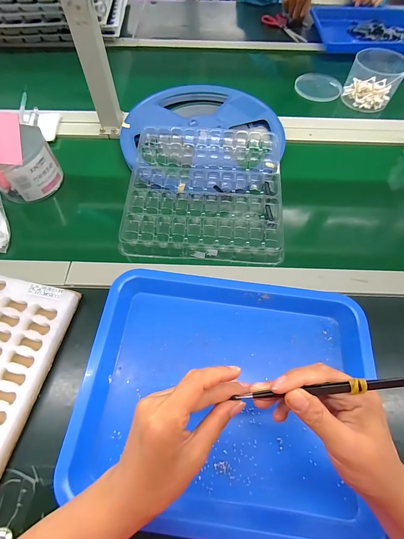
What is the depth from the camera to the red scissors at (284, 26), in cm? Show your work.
Edges: (262, 16), (307, 40)
Physical size across the view: about 15.1 cm
Apparent size = sqrt((307 - 262)^2 + (40 - 16)^2) = 51 px
Focal length: about 270 px
Distance from the camera = focal length * physical size / apparent size = 270 * 15.1 / 51 = 79.9 cm
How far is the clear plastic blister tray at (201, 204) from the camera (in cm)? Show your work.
Edges: (124, 202), (282, 202)
Physical size across the view: about 26.7 cm
Apparent size = 282 - 124 = 158 px
Distance from the camera = focal length * physical size / apparent size = 270 * 26.7 / 158 = 45.6 cm
